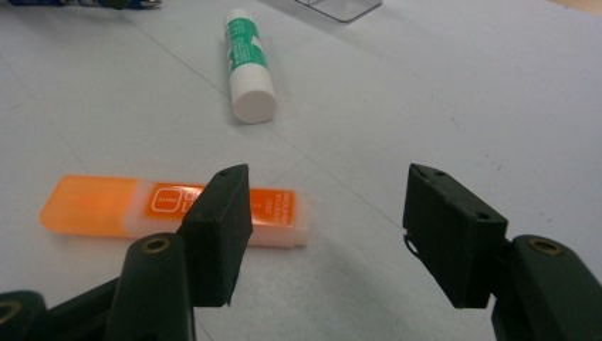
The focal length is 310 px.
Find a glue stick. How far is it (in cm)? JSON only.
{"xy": [252, 88], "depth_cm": 17.1}
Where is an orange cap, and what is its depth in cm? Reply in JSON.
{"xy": [84, 209], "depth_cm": 13.3}
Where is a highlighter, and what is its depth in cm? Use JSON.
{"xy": [102, 206], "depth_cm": 13.3}
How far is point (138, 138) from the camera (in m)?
0.182
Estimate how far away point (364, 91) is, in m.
0.209
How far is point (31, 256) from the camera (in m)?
0.139
